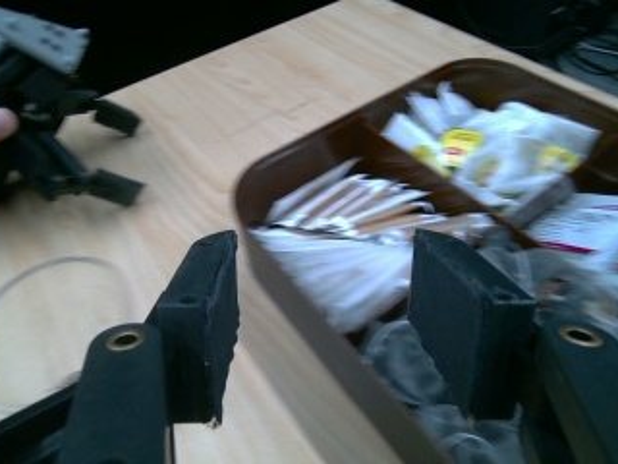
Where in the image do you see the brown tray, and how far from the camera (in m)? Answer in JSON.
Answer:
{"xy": [306, 290], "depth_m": 0.218}

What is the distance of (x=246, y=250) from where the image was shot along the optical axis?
0.863 feet

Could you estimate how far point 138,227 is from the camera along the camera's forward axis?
1.071 feet

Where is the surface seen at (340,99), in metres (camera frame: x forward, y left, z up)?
(0.421, -0.031, 0.132)

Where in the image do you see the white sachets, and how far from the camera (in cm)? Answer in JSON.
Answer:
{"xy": [344, 261], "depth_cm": 23.2}

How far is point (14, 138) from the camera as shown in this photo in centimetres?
28.6

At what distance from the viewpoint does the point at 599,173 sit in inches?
12.29

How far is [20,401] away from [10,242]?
5.44 inches

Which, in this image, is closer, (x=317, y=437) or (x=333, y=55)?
(x=317, y=437)

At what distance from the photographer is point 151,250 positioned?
0.311m

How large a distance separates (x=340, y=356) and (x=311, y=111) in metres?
0.269

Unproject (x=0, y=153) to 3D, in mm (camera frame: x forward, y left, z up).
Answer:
(303, 232, 59)

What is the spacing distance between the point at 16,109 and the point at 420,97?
0.298 meters

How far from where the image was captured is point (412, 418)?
0.173 meters

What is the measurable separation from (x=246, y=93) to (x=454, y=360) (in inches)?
15.85

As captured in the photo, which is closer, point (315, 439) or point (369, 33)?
point (315, 439)

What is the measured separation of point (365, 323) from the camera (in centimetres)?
21.1

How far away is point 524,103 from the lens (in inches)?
13.08
